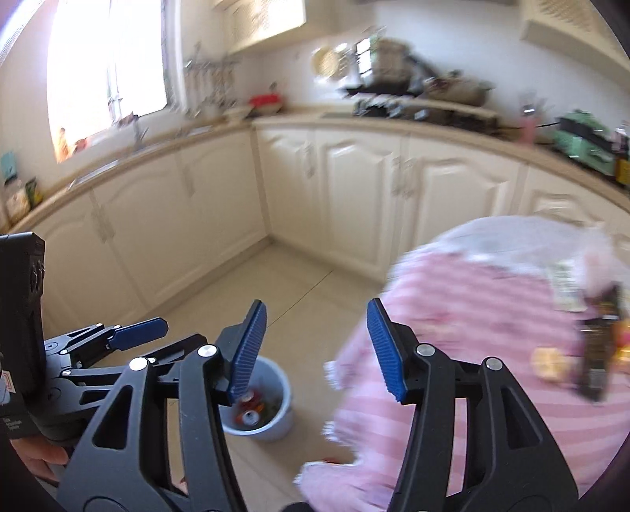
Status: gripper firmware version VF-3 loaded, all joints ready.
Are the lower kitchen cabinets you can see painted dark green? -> No, the lower cabinets are cream-white.
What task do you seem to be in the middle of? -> Possibly tidying up a kitchen
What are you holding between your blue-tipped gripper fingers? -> Nothing
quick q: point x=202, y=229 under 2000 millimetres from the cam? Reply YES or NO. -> YES
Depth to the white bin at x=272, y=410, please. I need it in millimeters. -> That's 639 millimetres.
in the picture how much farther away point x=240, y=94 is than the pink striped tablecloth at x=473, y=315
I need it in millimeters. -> It's 1375 millimetres farther away.
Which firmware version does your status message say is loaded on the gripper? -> The gripper has firmware version VF-3 loaded.
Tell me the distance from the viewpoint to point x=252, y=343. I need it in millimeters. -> Maybe 91 millimetres.
